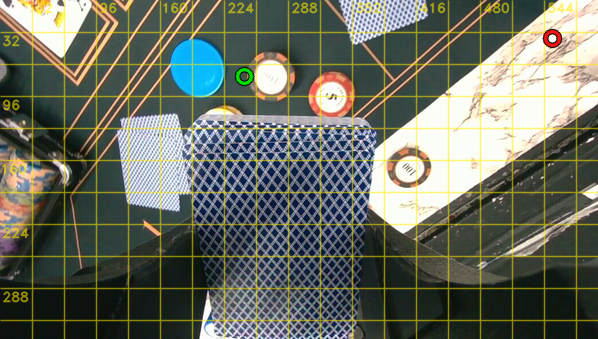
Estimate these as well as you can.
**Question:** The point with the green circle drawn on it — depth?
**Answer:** 27.8 cm.

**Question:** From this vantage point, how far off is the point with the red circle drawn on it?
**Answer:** 24.4 cm.

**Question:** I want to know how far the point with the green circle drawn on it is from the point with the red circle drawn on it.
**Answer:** 25.7 cm.

